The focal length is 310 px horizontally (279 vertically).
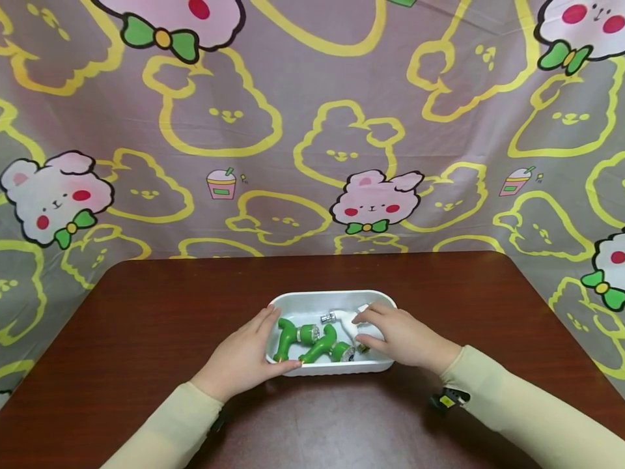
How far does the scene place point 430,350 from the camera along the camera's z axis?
16.14 inches

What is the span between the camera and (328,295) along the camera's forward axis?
0.63 meters

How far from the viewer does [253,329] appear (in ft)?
1.61

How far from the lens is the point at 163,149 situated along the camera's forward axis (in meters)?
0.57

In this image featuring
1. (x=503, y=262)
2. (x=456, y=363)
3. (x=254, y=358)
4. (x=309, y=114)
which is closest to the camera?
(x=456, y=363)

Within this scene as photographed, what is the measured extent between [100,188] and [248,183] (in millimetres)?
293

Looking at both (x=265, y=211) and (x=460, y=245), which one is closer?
(x=265, y=211)

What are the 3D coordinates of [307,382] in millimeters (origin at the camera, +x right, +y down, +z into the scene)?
(-8, 278, 523)

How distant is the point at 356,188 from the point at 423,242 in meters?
0.27

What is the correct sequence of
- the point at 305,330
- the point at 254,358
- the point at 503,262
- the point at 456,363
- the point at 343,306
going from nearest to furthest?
the point at 456,363 → the point at 254,358 → the point at 305,330 → the point at 343,306 → the point at 503,262

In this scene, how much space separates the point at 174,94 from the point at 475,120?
510mm

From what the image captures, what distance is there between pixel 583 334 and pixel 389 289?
1.213 feet

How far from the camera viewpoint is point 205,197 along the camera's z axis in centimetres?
65.4

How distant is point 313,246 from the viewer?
760mm

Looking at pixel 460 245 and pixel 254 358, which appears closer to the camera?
pixel 254 358

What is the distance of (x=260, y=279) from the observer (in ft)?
2.38

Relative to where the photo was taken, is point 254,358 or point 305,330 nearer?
point 254,358

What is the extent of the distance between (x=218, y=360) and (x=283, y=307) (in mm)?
178

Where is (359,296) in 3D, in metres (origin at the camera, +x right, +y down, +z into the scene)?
(0.098, 0.141, 0.623)

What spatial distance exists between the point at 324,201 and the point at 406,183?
175mm

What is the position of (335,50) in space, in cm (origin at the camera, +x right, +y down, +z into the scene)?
(3.3, -29.1, 43.6)

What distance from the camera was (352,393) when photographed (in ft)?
1.66

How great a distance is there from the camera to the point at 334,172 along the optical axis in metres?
0.59
